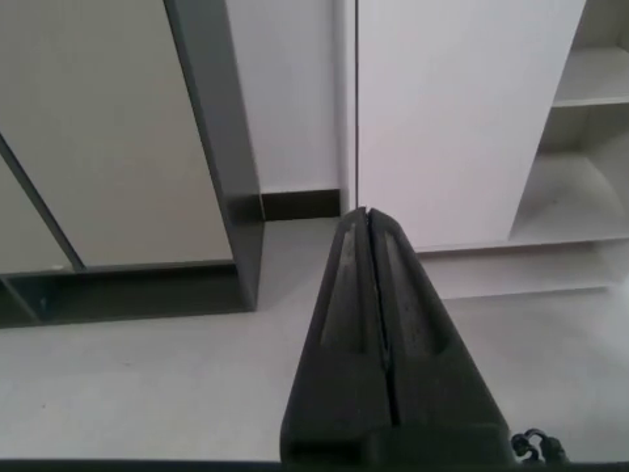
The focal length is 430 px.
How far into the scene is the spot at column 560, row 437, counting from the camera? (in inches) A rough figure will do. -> The spot at column 560, row 437 sits about 19 inches away.
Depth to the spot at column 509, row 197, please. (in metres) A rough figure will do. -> Depth: 0.48 metres.
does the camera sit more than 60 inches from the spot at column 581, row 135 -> no
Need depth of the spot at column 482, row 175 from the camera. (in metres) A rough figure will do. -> Approximately 0.46 metres.
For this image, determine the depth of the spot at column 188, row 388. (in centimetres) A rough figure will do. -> It's about 54 centimetres away.
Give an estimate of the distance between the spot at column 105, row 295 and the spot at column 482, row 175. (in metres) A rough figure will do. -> ~0.54 metres
